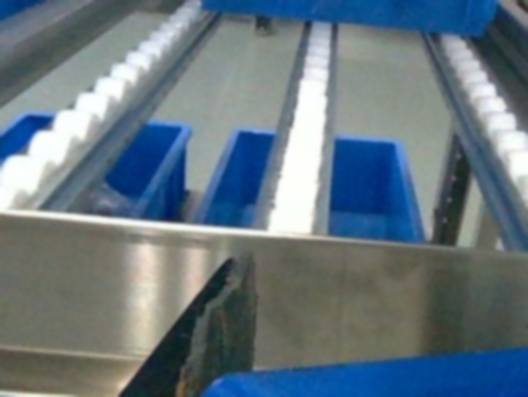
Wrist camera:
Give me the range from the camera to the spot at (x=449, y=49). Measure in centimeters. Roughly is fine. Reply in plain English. The picture puts the spot at (x=449, y=49) at a depth of 69 cm.
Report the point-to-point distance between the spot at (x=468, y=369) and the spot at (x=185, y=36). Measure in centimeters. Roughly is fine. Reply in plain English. The straight-line distance between the spot at (x=468, y=369) and the spot at (x=185, y=36) is 67 cm.
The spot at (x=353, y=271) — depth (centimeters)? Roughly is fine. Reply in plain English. The spot at (x=353, y=271) is at a depth of 29 cm.
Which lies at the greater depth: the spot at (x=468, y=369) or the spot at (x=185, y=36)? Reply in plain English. Looking at the spot at (x=468, y=369) and the spot at (x=185, y=36), the one further back is the spot at (x=185, y=36).
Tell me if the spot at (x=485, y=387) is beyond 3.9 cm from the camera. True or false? True.
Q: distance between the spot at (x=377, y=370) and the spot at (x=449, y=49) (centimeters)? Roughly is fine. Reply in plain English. The distance separating the spot at (x=377, y=370) and the spot at (x=449, y=49) is roughly 67 cm.
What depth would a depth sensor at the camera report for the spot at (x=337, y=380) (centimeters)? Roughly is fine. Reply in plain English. The distance between the camera and the spot at (x=337, y=380) comes out to 6 cm.
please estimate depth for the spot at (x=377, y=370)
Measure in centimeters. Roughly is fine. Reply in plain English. The spot at (x=377, y=370) is at a depth of 6 cm.
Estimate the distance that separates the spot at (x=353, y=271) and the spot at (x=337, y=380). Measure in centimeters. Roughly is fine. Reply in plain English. The distance separating the spot at (x=353, y=271) and the spot at (x=337, y=380) is roughly 23 cm.
